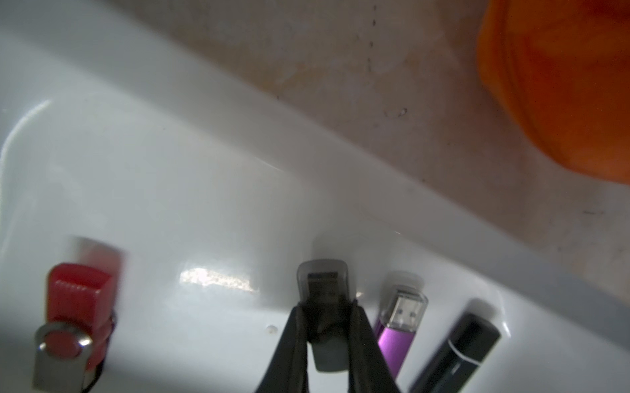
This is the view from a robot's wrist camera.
Q: Range to the purple drive at (398, 331)?
A: 10.1 cm.
Q: Work out how far the black drive at (456, 352) is from the grey flash drive at (320, 278).
A: 8.2 cm.
Q: How far away does the red swivel drive at (80, 307) sit from the point where this was shot?
A: 8.4 cm.
Q: what is the distance from camera to the black drive at (456, 352) minus the distance to the point at (253, 107)
A: 2.6 cm.
Q: Can you tell me whether the point at (258, 346) or the grey flash drive at (320, 278) is closer to the camera?
A: The grey flash drive at (320, 278).
Q: Which one is farther, camera-wise: the point at (211, 12) or the point at (219, 313)?
A: The point at (219, 313).
Q: How far away does the point at (269, 253) sit from the point where this was shot?
A: 9.5 cm.
